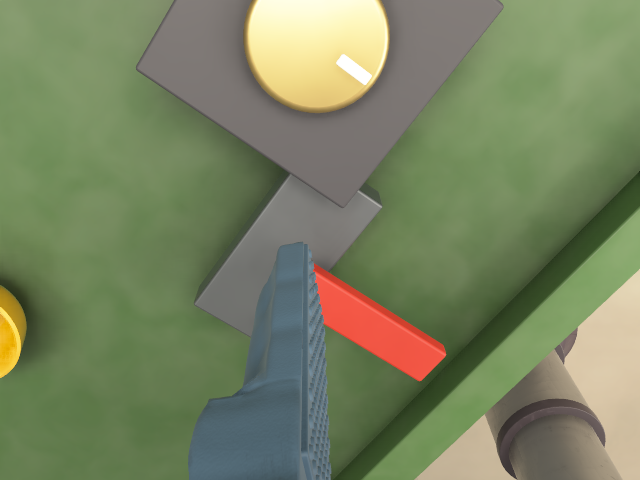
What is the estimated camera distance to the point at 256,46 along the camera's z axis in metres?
0.29

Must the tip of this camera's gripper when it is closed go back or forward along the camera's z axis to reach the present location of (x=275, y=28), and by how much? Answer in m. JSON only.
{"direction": "forward", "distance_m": 0.080}

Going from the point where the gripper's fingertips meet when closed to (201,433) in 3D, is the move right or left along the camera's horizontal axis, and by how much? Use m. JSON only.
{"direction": "left", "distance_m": 0.023}

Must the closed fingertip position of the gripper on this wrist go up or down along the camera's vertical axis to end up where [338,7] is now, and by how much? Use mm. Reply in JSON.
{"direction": "up", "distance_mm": 123}

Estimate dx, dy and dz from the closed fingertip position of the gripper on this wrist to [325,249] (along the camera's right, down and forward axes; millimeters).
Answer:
(4, -10, 184)

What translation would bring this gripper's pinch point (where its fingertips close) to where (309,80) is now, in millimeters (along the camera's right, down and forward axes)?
(-5, -93, 91)

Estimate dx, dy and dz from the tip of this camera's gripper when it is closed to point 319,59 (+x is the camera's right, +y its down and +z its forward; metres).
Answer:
(0.000, -0.102, 0.087)

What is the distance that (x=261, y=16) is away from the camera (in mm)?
281

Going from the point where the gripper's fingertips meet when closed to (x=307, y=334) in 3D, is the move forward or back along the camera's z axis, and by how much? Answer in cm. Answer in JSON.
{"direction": "back", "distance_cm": 5.3}

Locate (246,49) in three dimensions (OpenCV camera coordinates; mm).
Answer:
(-35, -90, 288)

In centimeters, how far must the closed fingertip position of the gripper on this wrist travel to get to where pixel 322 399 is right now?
5.4

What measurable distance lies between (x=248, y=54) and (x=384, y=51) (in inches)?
2.55

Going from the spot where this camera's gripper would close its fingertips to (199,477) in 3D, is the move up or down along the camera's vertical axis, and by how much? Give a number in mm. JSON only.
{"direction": "down", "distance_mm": 28}

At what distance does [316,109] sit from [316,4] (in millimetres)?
49

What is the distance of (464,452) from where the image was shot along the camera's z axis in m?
1.64

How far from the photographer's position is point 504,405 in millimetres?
843

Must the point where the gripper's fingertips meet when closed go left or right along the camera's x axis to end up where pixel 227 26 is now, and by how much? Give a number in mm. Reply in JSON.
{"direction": "left", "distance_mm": 44}

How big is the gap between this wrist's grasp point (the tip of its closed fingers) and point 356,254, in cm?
22.9

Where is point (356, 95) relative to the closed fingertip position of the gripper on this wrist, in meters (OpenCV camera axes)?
(0.018, -0.087, 0.094)

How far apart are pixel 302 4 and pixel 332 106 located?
49mm
